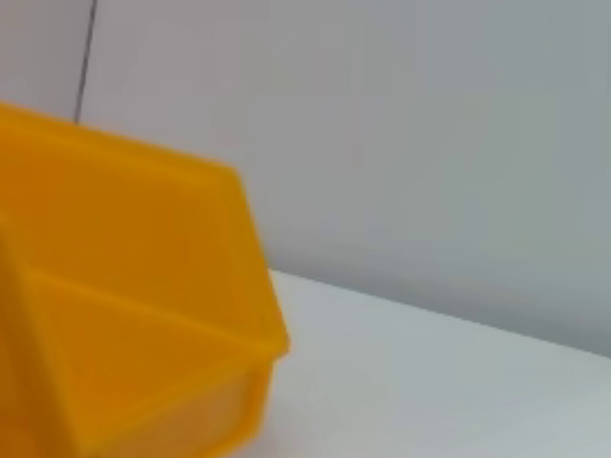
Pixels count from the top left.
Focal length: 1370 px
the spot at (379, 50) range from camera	82.2 cm
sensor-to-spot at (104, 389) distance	54.2 cm
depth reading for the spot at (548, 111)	80.5 cm
